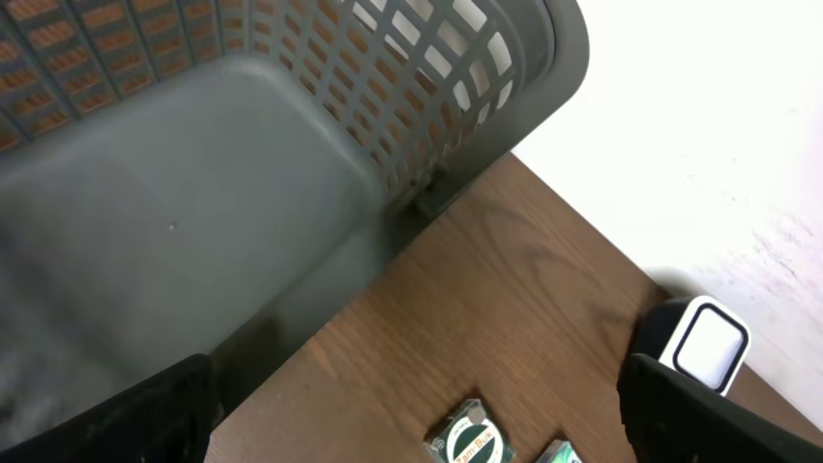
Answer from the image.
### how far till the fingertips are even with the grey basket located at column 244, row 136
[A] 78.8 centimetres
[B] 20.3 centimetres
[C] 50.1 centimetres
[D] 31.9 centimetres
D

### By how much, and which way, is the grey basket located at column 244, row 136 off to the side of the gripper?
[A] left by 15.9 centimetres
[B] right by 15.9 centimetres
A

